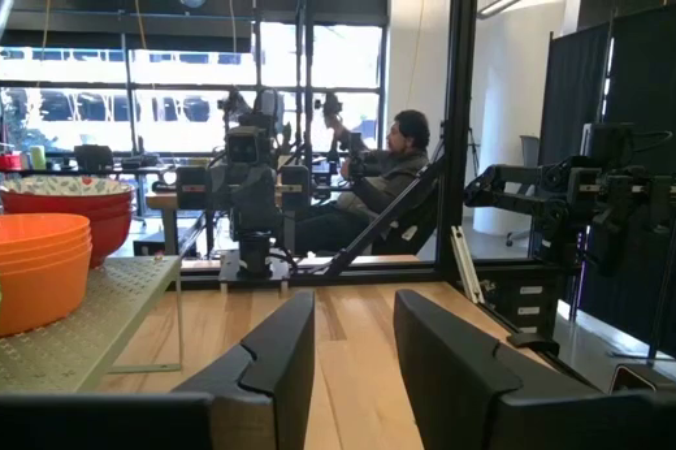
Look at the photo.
**how far in front of the tool tip is the orange bowl @ 43,291, along the approach
Measure in millimetres. Use a full sentence.**
Depth-wise, along the approach, the orange bowl @ 43,291 lies in front of the fingers by 166 mm.

**Need the left-right offset of the orange bowl @ 43,291 wrt the fingertips. Measure in millimetres. Use a full sentence.**
The side offset from the fingertips to the orange bowl @ 43,291 works out to 204 mm to the left.

